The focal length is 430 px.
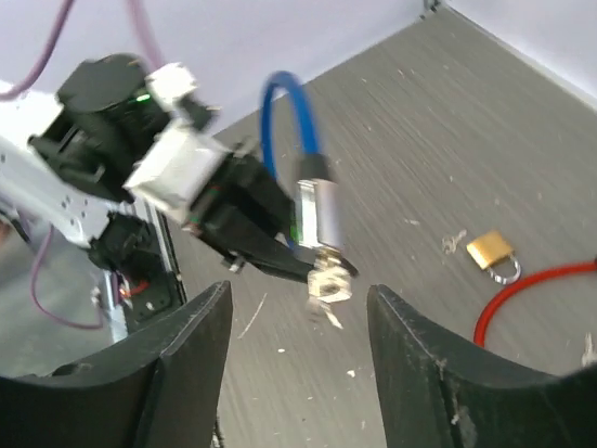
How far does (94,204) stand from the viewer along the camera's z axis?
0.611 meters

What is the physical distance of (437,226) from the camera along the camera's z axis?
2.047 feet

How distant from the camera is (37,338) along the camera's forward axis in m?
0.757

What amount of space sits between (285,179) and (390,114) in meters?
0.225

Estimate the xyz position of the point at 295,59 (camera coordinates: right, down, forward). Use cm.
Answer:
(-0.7, -35.7, 93.6)

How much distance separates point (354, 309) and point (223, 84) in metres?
0.575

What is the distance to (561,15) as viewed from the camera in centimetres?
64.6

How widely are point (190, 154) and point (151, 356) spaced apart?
171 millimetres

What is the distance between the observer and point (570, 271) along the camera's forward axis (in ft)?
1.696

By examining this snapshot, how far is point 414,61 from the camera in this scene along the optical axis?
0.838 meters

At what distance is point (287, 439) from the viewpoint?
1.725 ft

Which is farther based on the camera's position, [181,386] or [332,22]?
[332,22]

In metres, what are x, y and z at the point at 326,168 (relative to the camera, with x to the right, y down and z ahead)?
(0.016, -0.031, 0.239)

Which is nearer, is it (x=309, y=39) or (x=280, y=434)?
(x=280, y=434)

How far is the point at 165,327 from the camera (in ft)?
0.331

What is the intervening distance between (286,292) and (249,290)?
63 millimetres

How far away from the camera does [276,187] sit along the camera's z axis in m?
0.299

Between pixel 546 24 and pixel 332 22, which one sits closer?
pixel 546 24

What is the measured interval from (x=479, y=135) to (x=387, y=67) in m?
0.261

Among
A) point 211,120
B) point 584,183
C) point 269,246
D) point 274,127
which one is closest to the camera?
point 211,120

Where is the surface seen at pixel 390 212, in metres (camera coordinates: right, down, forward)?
(0.144, -0.018, 0.664)

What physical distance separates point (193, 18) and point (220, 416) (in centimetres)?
68.8

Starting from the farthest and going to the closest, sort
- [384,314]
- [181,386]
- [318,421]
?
[318,421] > [384,314] > [181,386]
